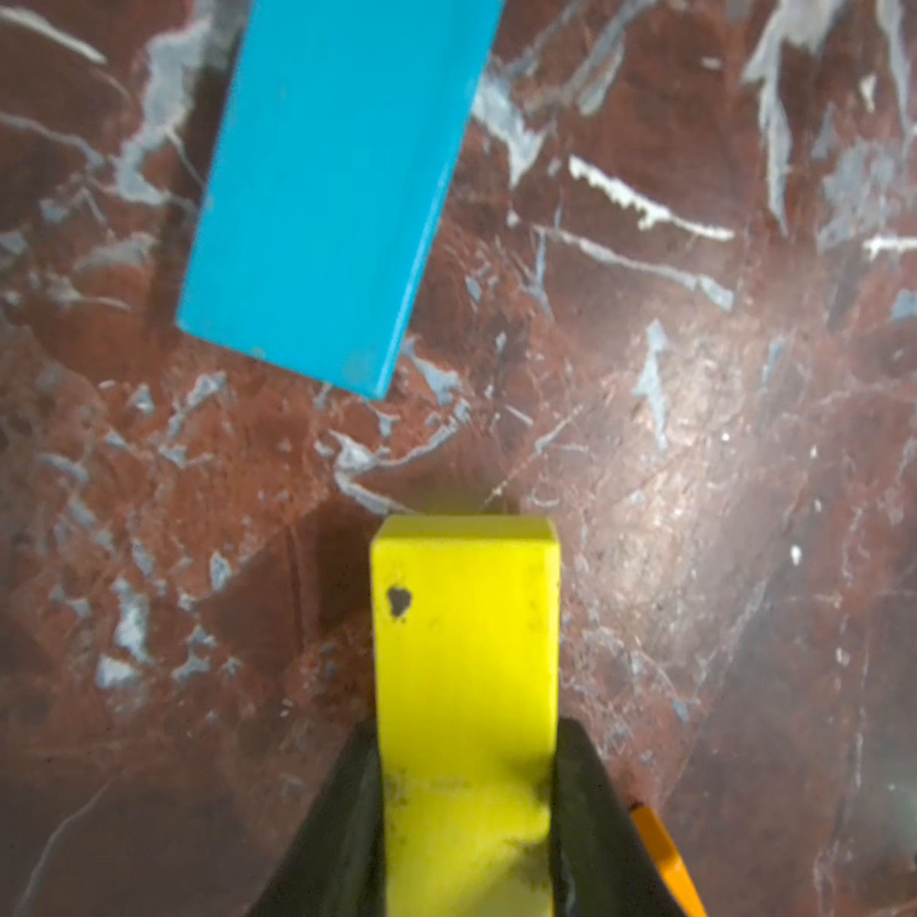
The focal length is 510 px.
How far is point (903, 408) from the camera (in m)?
0.103
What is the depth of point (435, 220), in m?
0.071
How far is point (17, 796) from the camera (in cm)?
9.2
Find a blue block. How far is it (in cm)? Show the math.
Position in the image: (354, 87)
Opposite edges: (220, 134), (443, 200)
Size in pixels = √((443 − 220)² + (200 − 134)²) = 233 px
True size ≈ 2.9 cm
Depth = focal length × true size ÷ size in pixels = 510 × 2.9 ÷ 233 = 6.3 cm
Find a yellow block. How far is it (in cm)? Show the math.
Position in the image: (466, 575)
Opposite edges: (377, 716), (556, 716)
Size in pixels = 556 − 377 = 179 px
True size ≈ 2.8 cm
Depth = focal length × true size ÷ size in pixels = 510 × 2.8 ÷ 179 = 8.0 cm
